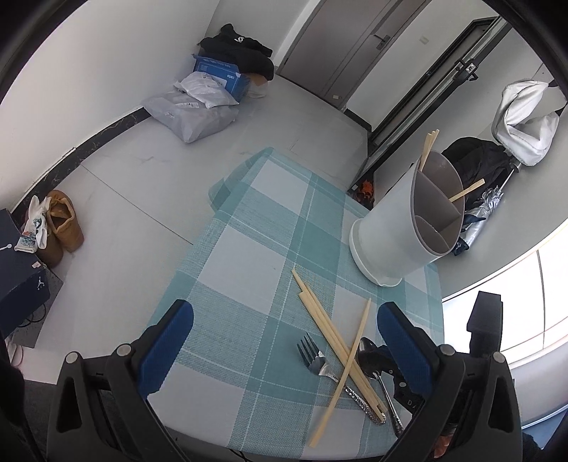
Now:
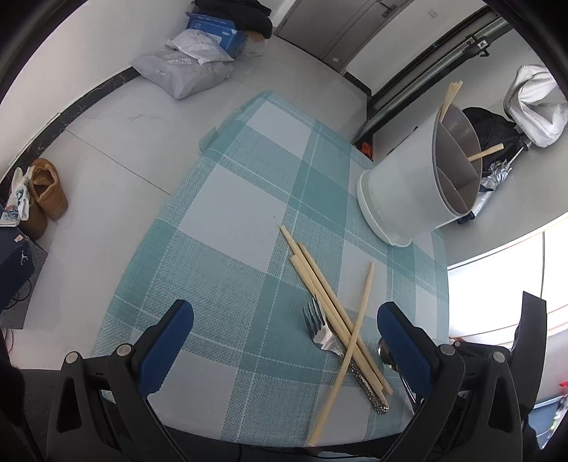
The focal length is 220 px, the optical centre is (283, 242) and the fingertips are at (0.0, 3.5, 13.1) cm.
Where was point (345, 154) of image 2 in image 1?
[340, 204]
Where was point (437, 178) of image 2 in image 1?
[416, 226]
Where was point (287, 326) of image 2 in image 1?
[285, 357]
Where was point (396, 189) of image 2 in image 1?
[381, 238]
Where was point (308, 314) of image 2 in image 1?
[303, 348]
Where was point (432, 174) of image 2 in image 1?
[411, 223]
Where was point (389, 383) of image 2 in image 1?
[383, 402]
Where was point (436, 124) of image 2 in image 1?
[415, 174]
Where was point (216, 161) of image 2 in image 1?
[226, 222]
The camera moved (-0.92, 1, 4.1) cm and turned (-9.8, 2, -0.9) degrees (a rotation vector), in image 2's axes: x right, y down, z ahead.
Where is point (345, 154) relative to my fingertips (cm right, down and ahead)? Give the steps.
Match in image 1: (340, 204)
Lens distortion: too large to triangulate
Depth by eye: about 29.3 cm
Right of the camera: about 9.1 cm
Down from the camera: about -13.0 cm
From the fingertips = (right, down, depth) - fingertips = (9.1, -13.0, 29.3) - (0.0, 3.5, 13.1) = (9.1, -16.5, 16.2) cm
Between the fingers? no
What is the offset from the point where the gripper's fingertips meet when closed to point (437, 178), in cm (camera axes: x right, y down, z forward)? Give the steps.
Match in image 1: (416, 226)
Lens distortion: too large to triangulate
Depth by eye: about 16.2 cm
Right of the camera: about 14.4 cm
Down from the camera: about -6.0 cm
From the fingertips = (right, down, depth) - fingertips = (14.4, -6.0, 16.2) - (0.0, 3.5, 13.1) = (14.4, -9.5, 3.1) cm
Between the fingers? no
